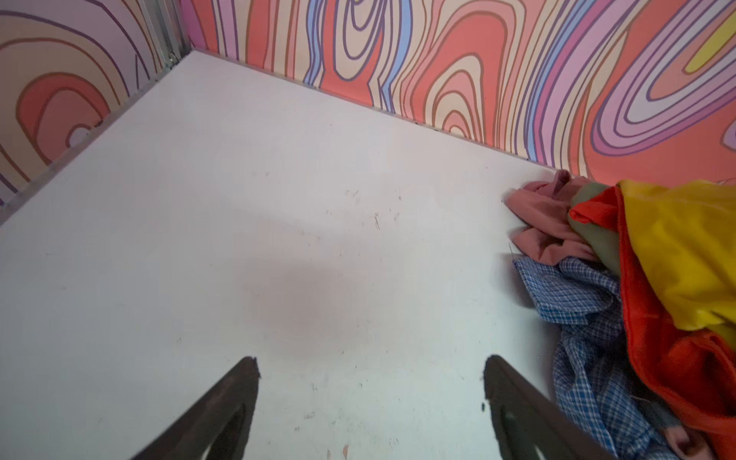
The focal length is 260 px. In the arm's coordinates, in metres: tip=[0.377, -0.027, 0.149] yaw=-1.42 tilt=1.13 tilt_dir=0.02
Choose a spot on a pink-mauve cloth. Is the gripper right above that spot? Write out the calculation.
Pink-mauve cloth: pixel (530, 198)
Going straight down, the gripper lands at: (319, 406)
Error right in the image ≈ 0.267 m
Error up in the image ≈ 0.230 m
Image right, in the arm's axes = (cos(yaw), sin(yaw)) = (cos(-1.42), sin(-1.42)) = (0.150, -0.989)
Image up, in the arm's axes = (-sin(yaw), cos(yaw)) = (0.989, 0.150)
Move = error right × image right + error up × image up = 0.267 × (0.150, -0.989) + 0.230 × (0.989, 0.150) = (0.268, -0.230) m
Target = tip + move = (0.377, -0.027) + (0.268, -0.230) = (0.645, -0.257) m
Distance to move = √(0.268² + (-0.230)²) = 0.353 m
Lined up (within 0.02 m)? 0.353 ≥ 0.02, so no
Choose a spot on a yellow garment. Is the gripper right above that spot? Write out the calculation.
Yellow garment: pixel (671, 235)
Going straight down, the gripper lands at: (319, 406)
Error right in the image ≈ 0.278 m
Error up in the image ≈ 0.112 m
Image right, in the arm's axes = (cos(yaw), sin(yaw)) = (cos(-1.42), sin(-1.42)) = (0.150, -0.989)
Image up, in the arm's axes = (-sin(yaw), cos(yaw)) = (0.989, 0.150)
Move = error right × image right + error up × image up = 0.278 × (0.150, -0.989) + 0.112 × (0.989, 0.150) = (0.152, -0.258) m
Target = tip + move = (0.377, -0.027) + (0.152, -0.258) = (0.529, -0.285) m
Distance to move = √(0.152² + (-0.258)²) = 0.299 m
Lined up (within 0.02 m)? 0.299 ≥ 0.02, so no
